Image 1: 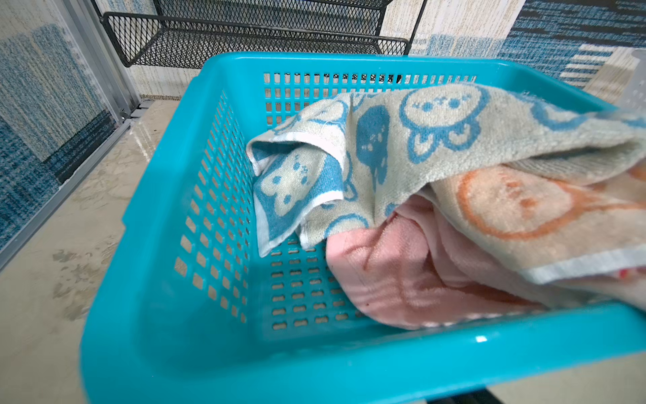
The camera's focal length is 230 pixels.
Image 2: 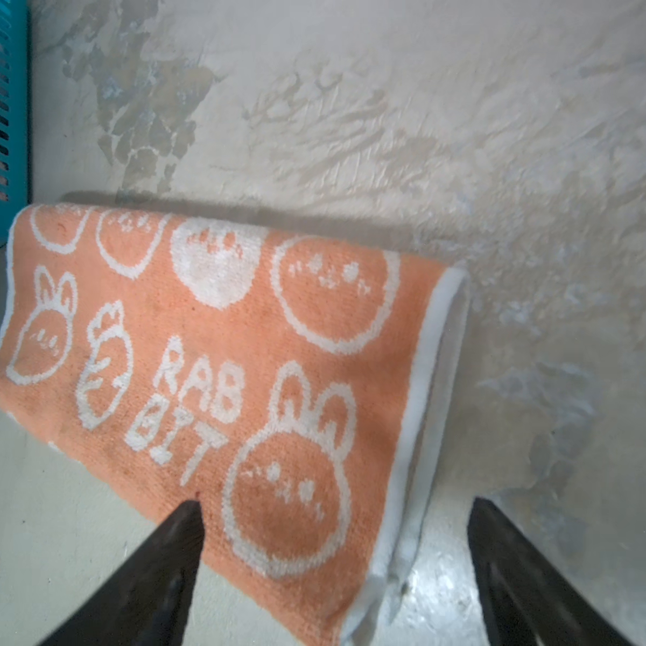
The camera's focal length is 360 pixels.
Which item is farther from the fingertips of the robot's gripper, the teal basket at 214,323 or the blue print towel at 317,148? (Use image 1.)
the blue print towel
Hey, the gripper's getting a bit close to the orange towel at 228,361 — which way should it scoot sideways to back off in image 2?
right
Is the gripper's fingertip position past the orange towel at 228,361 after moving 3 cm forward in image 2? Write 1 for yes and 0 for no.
0
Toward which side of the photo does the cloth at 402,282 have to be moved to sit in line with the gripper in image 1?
left
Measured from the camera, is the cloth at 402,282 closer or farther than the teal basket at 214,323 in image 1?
farther
